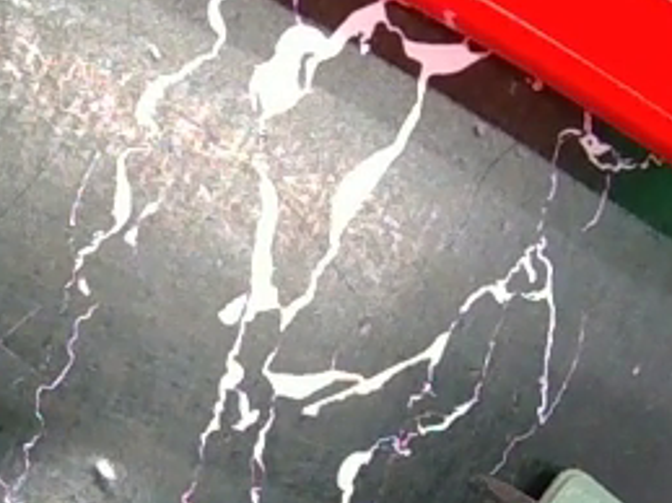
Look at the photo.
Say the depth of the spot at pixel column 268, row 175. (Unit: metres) 0.233 m.
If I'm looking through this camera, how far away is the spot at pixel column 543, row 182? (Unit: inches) 10.3 in.
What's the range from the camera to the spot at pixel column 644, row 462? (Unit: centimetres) 27.7 cm.
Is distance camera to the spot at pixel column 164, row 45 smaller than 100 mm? No.
